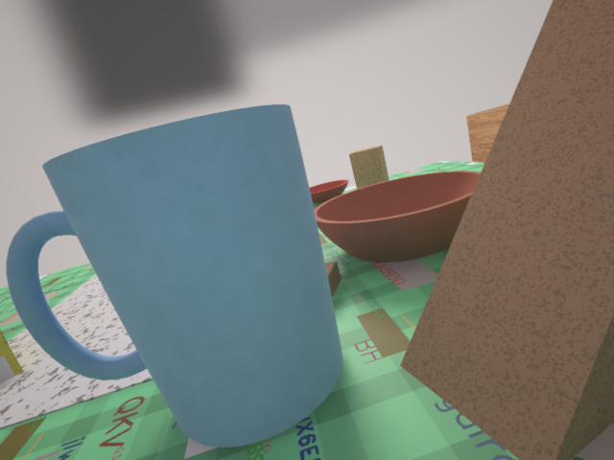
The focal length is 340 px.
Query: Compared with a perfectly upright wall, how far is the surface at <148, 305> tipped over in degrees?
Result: 3
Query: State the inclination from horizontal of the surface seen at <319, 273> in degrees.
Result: 87
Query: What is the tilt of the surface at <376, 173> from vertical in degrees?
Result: 0
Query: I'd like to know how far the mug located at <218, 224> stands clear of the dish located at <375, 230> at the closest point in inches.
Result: 2.4
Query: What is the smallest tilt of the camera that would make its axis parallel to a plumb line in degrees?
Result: 76
